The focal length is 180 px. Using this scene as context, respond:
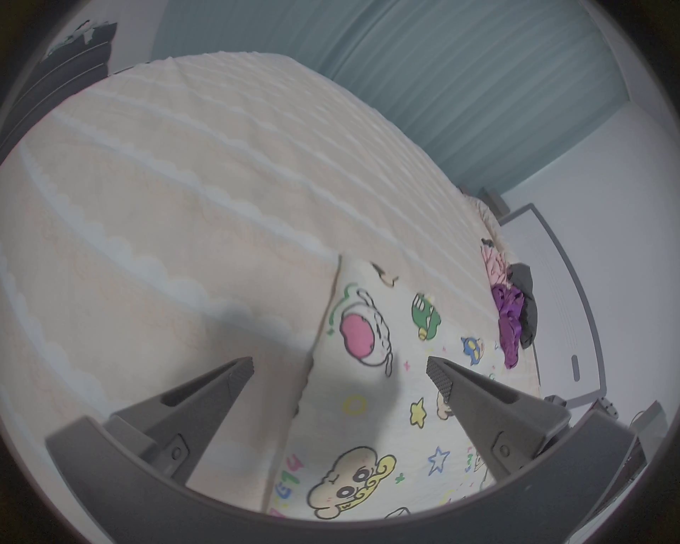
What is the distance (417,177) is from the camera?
480 mm

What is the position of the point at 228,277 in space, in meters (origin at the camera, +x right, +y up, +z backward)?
(-0.070, -0.003, -0.106)

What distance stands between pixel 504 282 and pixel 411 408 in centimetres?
63.5

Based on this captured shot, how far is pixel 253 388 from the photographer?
8.7 centimetres

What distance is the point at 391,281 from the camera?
143 millimetres

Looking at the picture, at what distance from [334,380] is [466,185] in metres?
1.967

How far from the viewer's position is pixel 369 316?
112 mm

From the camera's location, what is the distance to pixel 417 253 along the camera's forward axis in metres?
0.261

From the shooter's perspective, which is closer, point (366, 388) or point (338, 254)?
point (366, 388)

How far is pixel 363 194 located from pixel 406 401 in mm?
243

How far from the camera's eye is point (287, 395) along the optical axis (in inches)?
3.72

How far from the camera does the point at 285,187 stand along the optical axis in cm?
16.8

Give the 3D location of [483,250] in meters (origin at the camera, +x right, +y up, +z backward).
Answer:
(0.581, 0.085, -0.618)

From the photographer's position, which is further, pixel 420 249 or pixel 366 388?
pixel 420 249

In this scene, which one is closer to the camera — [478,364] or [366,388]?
[366,388]

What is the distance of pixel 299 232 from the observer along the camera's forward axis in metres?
0.153

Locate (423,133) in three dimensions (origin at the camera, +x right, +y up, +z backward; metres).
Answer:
(0.600, 0.993, -1.053)

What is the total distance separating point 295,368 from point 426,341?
0.107 m

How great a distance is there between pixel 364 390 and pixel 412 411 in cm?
4.7

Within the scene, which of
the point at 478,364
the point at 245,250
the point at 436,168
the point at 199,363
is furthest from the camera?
the point at 436,168

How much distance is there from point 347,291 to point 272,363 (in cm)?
6.5

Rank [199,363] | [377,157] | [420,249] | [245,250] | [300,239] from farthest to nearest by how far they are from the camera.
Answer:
[377,157] > [420,249] > [300,239] > [245,250] > [199,363]

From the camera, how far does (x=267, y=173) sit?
0.163 m
